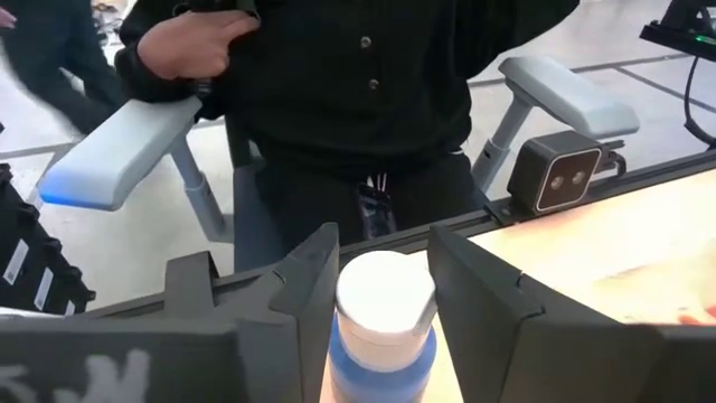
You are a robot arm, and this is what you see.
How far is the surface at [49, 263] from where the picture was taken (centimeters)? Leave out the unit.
35.8
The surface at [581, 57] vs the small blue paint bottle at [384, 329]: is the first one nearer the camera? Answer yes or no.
no
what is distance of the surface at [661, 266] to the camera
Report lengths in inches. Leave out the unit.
8.9
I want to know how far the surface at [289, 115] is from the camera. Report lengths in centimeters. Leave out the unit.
55.8
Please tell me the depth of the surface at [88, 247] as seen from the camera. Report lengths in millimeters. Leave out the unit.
1199
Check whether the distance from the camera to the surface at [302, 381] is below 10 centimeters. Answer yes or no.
yes
